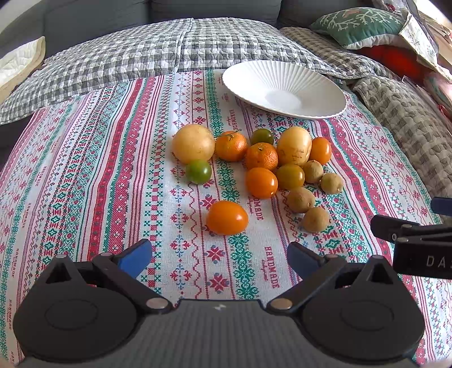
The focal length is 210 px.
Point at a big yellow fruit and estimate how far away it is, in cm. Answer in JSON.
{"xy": [193, 142], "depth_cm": 22.6}
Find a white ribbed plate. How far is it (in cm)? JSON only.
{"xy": [278, 87], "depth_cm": 34.9}
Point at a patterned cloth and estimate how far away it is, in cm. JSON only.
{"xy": [91, 179], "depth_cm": 23.4}
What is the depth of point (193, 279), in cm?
16.9
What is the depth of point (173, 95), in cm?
33.1
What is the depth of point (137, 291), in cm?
6.6
